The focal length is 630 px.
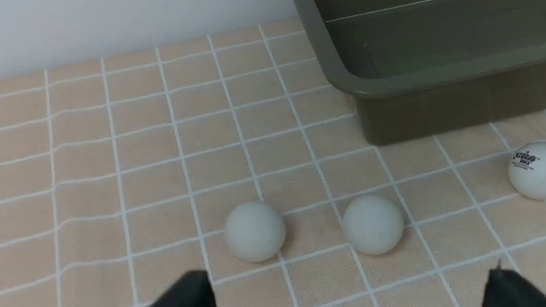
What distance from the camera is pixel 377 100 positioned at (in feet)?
1.35

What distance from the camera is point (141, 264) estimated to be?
0.43 m

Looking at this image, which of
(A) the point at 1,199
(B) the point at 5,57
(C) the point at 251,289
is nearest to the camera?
(C) the point at 251,289

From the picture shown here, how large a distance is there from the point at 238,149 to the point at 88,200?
11.3 centimetres

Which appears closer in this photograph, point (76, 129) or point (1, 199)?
point (1, 199)

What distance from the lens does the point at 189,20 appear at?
1.910 ft

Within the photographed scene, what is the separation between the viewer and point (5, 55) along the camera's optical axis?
0.57m

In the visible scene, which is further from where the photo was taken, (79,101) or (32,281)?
(79,101)

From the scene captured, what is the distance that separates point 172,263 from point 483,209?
214 millimetres

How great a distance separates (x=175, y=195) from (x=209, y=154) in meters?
0.04

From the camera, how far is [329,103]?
516 mm

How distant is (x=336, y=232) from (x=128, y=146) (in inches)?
7.12

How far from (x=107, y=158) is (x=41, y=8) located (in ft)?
0.48

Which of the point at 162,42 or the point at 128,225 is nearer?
the point at 128,225

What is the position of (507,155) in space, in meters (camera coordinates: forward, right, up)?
(0.458, 0.174, -0.002)

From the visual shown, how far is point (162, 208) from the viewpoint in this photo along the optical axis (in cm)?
45.8

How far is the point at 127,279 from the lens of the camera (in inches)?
16.57

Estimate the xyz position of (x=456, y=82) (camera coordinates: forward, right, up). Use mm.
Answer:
(392, 116, 45)

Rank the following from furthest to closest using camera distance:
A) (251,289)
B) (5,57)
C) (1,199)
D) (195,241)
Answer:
(5,57), (1,199), (195,241), (251,289)

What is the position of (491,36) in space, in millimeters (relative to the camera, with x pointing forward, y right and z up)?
(541, 191, 103)

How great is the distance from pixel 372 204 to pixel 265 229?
0.07 meters

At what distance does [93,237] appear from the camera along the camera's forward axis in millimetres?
445

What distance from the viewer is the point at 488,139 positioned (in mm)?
471
